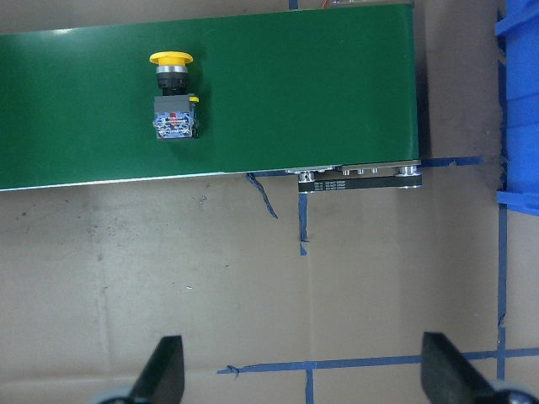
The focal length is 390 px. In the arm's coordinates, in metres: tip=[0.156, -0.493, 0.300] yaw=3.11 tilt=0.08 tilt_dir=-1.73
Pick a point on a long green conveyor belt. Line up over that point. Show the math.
Long green conveyor belt: at (300, 88)
Where the gripper would land: (279, 243)
Offset right in the image ≈ 0.021 m
Offset up in the image ≈ 0.162 m
Image right, in the arm's axes = (cos(yaw), sin(yaw)) = (cos(3.11), sin(3.11)) = (-1.000, 0.032)
Image up, in the arm's axes = (-sin(yaw), cos(yaw)) = (-0.032, -1.000)
Move = offset right · image right + offset up · image up = 0.021 · (-1.000, 0.032) + 0.162 · (-0.032, -1.000) = (-0.026, -0.161) m
Target = tip + move = (0.156, -0.493) + (-0.026, -0.161) = (0.130, -0.654) m
Length of the move = √((-0.026)² + (-0.161)²) = 0.163 m
Already lined up (within 0.02 m)? 0.163 ≥ 0.02, so no
